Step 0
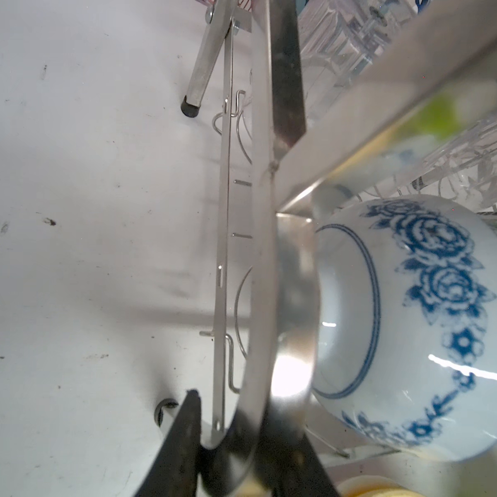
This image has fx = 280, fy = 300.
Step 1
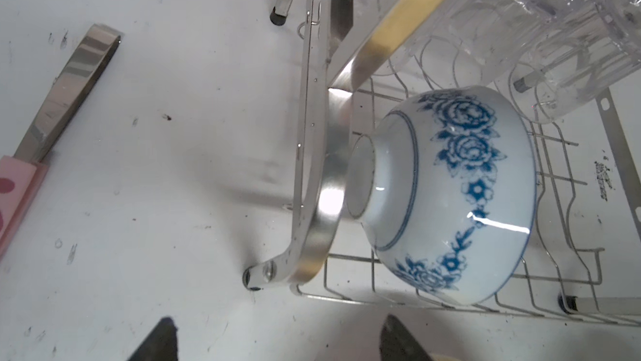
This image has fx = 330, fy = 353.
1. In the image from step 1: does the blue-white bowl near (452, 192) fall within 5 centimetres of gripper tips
No.
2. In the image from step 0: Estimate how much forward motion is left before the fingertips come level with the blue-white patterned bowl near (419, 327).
~1.0 centimetres.
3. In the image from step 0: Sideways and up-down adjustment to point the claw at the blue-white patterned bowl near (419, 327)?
Right by 6.4 centimetres and up by 2.1 centimetres.
